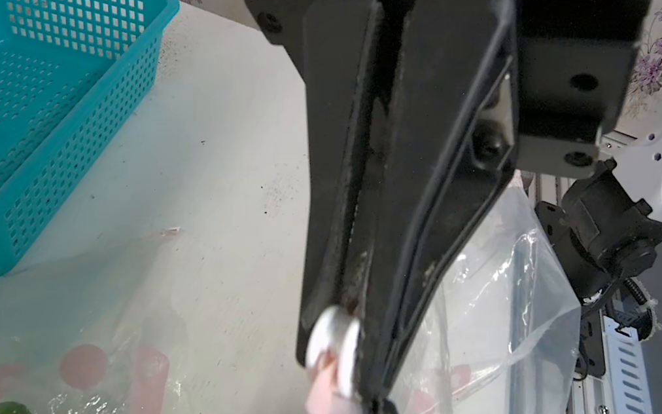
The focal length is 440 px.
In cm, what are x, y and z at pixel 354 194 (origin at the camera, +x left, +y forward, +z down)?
(-0.6, 10.1, -0.3)

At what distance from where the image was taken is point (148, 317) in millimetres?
406

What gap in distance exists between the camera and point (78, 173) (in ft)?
1.513

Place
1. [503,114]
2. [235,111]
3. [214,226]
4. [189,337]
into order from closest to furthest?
1. [503,114]
2. [189,337]
3. [214,226]
4. [235,111]

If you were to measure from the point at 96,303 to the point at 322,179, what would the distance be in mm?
372

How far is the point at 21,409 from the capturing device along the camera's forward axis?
26.6cm

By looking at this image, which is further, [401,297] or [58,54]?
[58,54]

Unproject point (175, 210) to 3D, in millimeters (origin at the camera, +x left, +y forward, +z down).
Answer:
(158, 475, 2)

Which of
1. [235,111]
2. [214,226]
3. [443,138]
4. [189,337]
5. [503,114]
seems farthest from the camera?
[235,111]

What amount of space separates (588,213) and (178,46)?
0.562 metres

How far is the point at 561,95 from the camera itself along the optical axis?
0.372 ft

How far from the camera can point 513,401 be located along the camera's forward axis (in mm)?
403

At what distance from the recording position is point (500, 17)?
0.086 m

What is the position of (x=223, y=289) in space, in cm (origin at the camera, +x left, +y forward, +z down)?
(9.8, 43.1, 7.0)

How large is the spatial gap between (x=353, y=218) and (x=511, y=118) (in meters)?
0.050

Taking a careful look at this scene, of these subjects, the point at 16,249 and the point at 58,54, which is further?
the point at 58,54

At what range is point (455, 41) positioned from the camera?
8.9cm

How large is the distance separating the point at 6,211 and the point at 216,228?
0.571ft

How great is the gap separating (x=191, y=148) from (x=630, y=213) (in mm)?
461

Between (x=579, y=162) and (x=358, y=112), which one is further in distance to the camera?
(x=579, y=162)

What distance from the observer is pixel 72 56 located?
1.912ft

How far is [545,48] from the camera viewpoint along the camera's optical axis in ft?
0.337

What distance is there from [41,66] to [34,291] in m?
0.302
